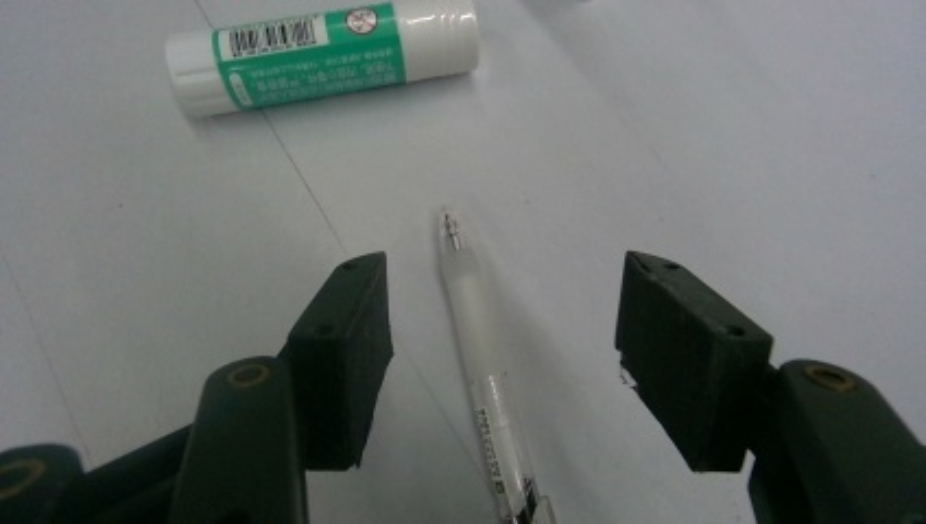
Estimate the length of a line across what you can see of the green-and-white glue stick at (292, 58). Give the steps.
Real size ≈ 9.7 cm
Opposite edges: (171, 78), (477, 30)
Apparent size = √((477 − 171)² + (78 − 30)²) = 310 px
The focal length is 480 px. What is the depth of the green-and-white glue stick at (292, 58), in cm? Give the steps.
Depth = focal length × real size / apparent size = 480 × 9.7 / 310 = 15.0 cm
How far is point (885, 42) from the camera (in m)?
0.184
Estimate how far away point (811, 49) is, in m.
0.182
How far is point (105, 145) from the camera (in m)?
0.161
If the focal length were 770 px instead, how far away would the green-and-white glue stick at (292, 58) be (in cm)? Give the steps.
Depth = focal length × real size / apparent size = 770 × 9.7 / 310 = 24.1 cm
